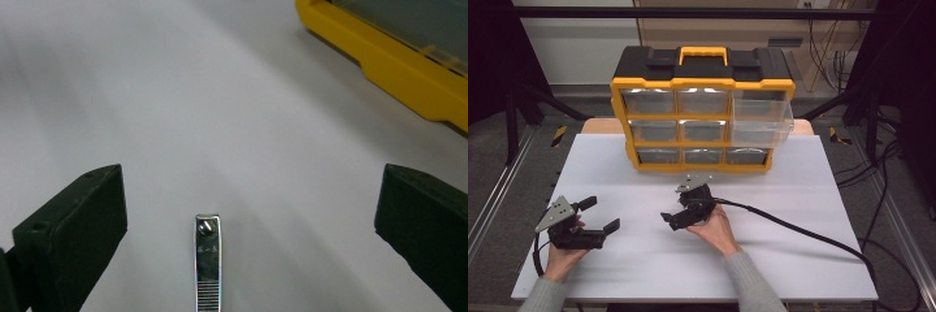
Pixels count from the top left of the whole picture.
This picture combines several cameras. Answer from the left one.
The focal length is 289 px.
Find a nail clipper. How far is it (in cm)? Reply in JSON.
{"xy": [207, 266], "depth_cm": 12.2}
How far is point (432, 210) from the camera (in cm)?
7.3
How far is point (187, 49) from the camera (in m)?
0.225
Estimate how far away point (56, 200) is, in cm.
7.1
